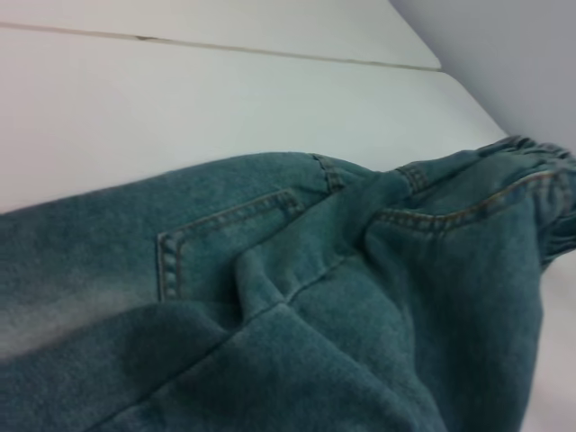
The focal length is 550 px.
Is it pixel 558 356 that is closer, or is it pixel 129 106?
pixel 129 106

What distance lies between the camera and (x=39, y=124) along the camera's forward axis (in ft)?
0.84

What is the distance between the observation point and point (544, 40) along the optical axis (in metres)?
0.62

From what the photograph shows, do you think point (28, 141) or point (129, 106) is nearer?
point (28, 141)

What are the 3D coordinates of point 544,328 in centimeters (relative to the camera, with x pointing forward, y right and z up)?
(40.8, 19.2, -8.1)

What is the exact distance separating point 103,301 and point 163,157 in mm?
100

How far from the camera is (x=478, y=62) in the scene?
67.7cm

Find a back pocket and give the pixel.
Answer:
(225, 247)

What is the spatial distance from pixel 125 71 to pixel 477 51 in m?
0.50

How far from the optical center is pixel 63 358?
192 millimetres

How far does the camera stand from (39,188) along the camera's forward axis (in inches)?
9.25

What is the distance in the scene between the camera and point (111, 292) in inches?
8.62

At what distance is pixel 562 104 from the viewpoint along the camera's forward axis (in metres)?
0.62

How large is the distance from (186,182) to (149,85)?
7.7 centimetres

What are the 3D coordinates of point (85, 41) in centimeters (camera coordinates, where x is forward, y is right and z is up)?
(31.3, -11.2, 10.0)

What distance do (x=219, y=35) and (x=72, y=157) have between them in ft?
0.62

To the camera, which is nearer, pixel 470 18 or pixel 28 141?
pixel 28 141

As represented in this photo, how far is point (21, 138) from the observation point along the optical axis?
0.25 metres
